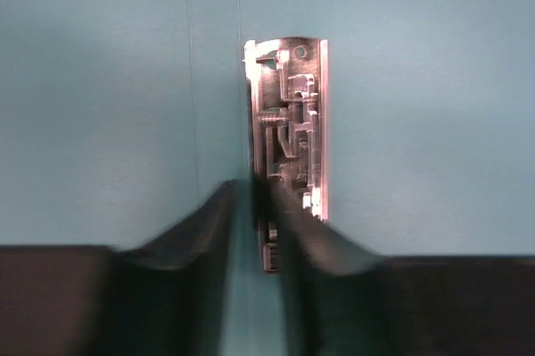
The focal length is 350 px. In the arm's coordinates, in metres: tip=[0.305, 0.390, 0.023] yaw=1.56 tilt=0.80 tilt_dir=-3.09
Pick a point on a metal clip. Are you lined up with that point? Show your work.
Metal clip: pixel (298, 119)
Spot straight below the gripper: (252, 189)
Offset right in the image: about 0.019 m
Offset up in the image: about 0.029 m
Image right, in the arm's axes = (cos(yaw), sin(yaw)) = (cos(1.56), sin(1.56)) = (0.011, 1.000)
Image up, in the arm's axes = (-sin(yaw), cos(yaw)) = (-1.000, 0.011)
Move = offset right * image right + offset up * image up = 0.019 * (0.011, 1.000) + 0.029 * (-1.000, 0.011) = (-0.029, 0.019) m
Target = tip + move = (0.305, 0.390) + (-0.029, 0.019) = (0.276, 0.409) m
Distance to move = sqrt((-0.029)^2 + 0.019^2) = 0.035 m
Lined up (within 0.02 m)? 0.035 >= 0.02, so no
